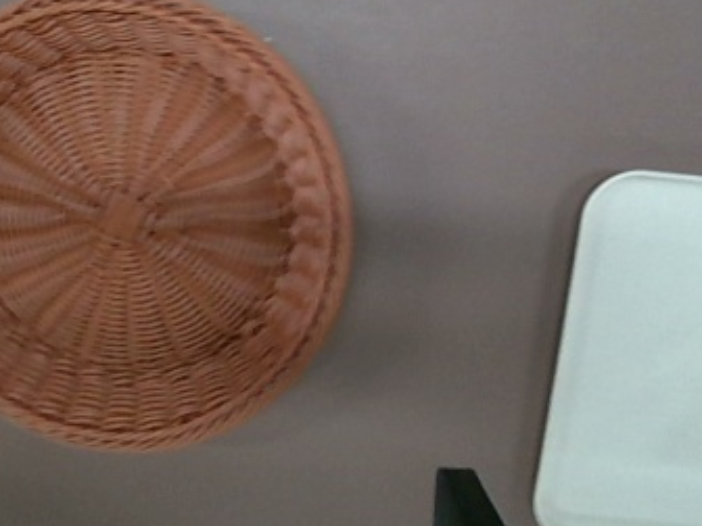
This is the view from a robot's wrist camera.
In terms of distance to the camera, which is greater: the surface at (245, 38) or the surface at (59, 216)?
The surface at (59, 216)

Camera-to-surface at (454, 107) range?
Around 52.9 centimeters

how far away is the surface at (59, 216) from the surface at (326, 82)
Around 19.9 centimeters

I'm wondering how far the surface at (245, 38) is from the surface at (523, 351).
Around 28.2 centimeters

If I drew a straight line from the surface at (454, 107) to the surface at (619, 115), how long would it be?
Around 10.5 centimeters

